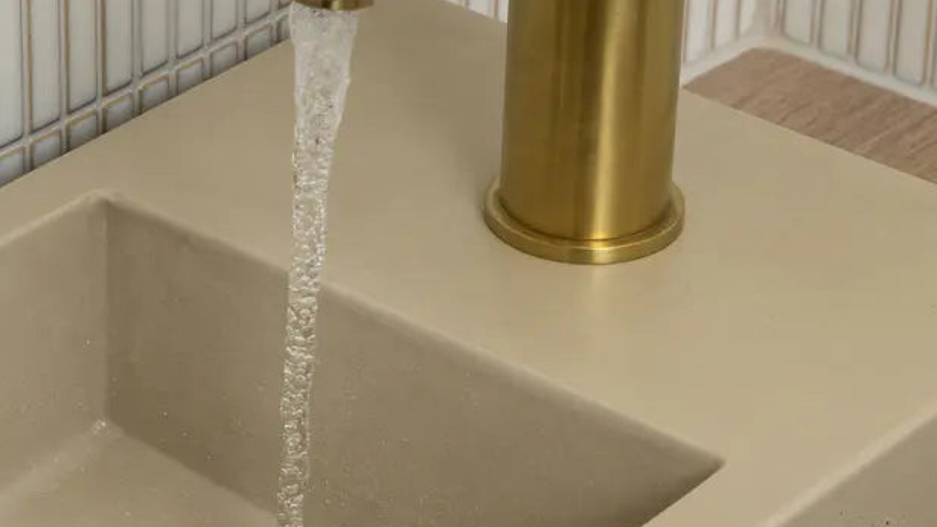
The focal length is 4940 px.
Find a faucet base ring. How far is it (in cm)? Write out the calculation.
Pixel: (581, 245)
Opposite edges: (492, 232), (675, 238)
Size in the image = √((675 − 492)² + (238 − 232)²) = 183 px
Real size ≈ 4.9 cm
Depth = focal length × real size / size in the image = 4940 × 4.9 / 183 = 132.3 cm
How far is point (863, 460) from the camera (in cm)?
123.3
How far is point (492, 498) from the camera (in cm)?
129.6
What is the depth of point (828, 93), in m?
1.591
